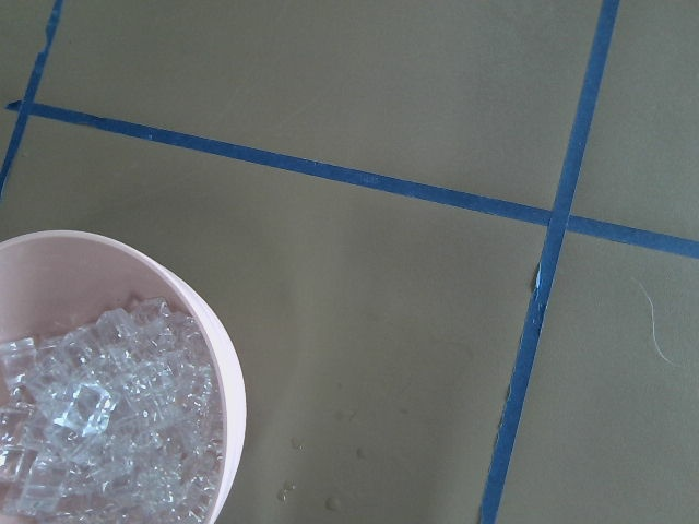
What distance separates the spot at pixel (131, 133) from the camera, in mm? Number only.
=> 375
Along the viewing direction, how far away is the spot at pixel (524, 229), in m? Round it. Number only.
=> 0.32
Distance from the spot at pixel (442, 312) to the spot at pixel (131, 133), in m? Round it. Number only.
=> 0.26
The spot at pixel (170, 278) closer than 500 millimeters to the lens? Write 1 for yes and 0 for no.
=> 1
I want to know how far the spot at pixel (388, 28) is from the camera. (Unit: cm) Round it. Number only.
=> 35
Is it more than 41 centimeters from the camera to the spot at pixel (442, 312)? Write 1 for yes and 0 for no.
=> 0
